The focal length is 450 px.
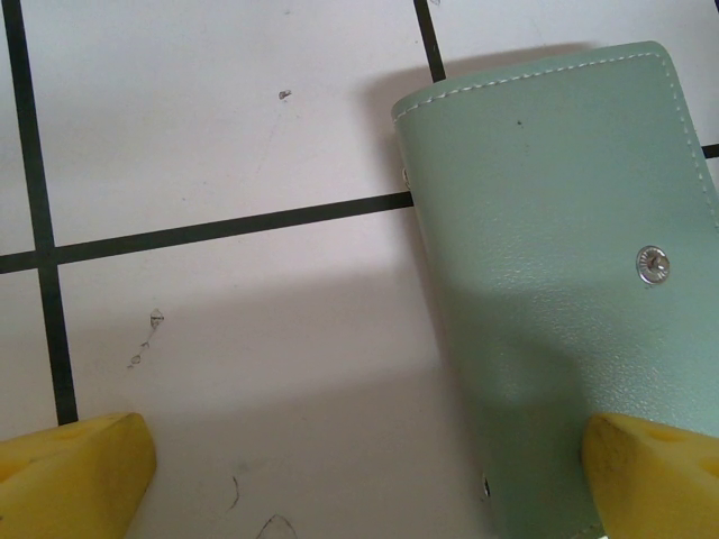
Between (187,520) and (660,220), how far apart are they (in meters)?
0.122

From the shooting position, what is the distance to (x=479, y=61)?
0.121 metres

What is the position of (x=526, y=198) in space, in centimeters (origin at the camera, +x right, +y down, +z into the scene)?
(3.6, -1.6, 9.5)

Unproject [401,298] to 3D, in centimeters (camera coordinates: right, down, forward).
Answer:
(1.1, 0.6, 10.8)

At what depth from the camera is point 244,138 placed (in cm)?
10.7

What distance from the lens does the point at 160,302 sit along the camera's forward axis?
98mm

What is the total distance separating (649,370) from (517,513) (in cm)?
4.1

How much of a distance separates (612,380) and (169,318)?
0.096 m

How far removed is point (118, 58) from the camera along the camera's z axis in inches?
4.12

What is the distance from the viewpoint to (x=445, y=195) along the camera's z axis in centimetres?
9.6

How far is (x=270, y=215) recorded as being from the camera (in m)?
0.105

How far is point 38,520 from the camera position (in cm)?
6.4

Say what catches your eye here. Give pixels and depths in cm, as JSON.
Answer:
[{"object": "snap", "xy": [653, 265], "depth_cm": 9.7}]

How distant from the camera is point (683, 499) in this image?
0.067 metres

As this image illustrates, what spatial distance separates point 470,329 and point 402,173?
0.043 meters
